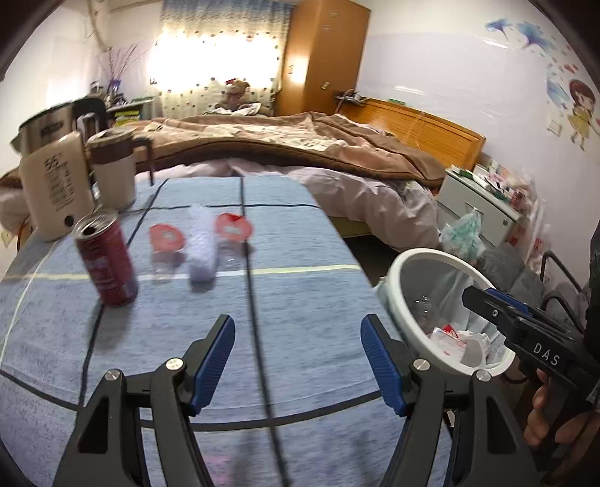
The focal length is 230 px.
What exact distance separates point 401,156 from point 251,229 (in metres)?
1.044

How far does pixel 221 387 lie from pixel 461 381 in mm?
154

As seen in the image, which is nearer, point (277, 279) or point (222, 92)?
point (277, 279)

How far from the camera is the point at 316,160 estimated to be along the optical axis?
2.166 ft

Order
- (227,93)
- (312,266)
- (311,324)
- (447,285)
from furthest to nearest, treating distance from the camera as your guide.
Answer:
1. (227,93)
2. (447,285)
3. (312,266)
4. (311,324)

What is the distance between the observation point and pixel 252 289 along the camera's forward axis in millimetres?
226

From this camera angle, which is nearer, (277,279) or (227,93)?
(277,279)

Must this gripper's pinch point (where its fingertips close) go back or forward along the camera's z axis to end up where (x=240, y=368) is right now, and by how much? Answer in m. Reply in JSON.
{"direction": "forward", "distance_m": 0.032}

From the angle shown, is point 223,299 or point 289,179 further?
point 289,179

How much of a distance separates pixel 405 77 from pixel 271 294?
2.019 metres

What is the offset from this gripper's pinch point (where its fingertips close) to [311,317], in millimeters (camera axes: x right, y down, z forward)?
(15, 22, 81)

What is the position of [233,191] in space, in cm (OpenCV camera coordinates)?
(-11.2, -11.8, 38.8)

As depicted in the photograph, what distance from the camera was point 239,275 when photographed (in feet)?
0.779

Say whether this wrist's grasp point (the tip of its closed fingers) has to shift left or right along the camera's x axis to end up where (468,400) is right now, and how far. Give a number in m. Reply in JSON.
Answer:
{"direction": "right", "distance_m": 0.064}

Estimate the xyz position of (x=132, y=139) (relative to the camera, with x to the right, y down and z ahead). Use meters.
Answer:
(-0.263, -0.191, 0.265)

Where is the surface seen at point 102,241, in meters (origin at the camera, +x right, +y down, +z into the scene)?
(-0.158, -0.014, 0.139)

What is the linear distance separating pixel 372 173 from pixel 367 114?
1307mm

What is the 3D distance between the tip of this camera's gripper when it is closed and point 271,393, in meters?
0.072

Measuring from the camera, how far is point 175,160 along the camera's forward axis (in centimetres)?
53.4

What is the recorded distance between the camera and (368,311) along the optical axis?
22.7cm

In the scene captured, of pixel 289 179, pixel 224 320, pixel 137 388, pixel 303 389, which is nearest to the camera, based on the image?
pixel 137 388

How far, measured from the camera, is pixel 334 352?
0.186 metres

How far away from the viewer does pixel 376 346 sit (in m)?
0.091

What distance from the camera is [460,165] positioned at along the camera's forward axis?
100.4 cm

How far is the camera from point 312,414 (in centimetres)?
14.0

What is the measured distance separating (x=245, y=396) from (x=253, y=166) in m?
0.592

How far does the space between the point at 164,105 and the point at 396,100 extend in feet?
7.531
